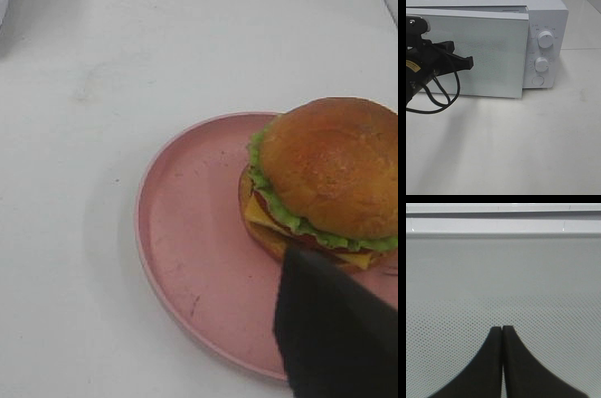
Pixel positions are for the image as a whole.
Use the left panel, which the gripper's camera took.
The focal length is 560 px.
What's the left-right separation from the fingertips to the burger at column 343, row 170, in cm? Round it. right: 13 cm
Along the approach direction, how far must the gripper still advance to reach the burger at column 343, row 170, in cm? Round it. 19 cm
Would the pink plate at column 199, row 248 remain out ahead of the end effector after it moves 10 cm forward? Return a boolean. true
Does the pink plate at column 199, row 248 lie left or right of the jaws? right
